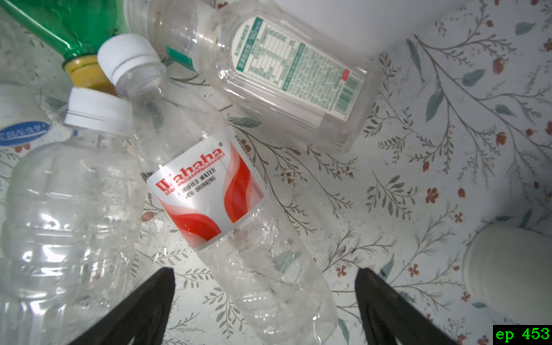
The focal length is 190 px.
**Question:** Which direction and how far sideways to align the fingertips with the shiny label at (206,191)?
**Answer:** Laterally, the shiny label at (206,191) lies away from the gripper tips by 3.2 cm to the left.

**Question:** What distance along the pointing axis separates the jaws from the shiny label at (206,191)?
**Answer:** The gripper's remaining advance to be level with the shiny label at (206,191) is 2.8 cm.

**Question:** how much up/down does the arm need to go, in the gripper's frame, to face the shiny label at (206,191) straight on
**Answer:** From the hand camera's perspective, the shiny label at (206,191) is offset from the gripper centerline by 2.9 cm up.

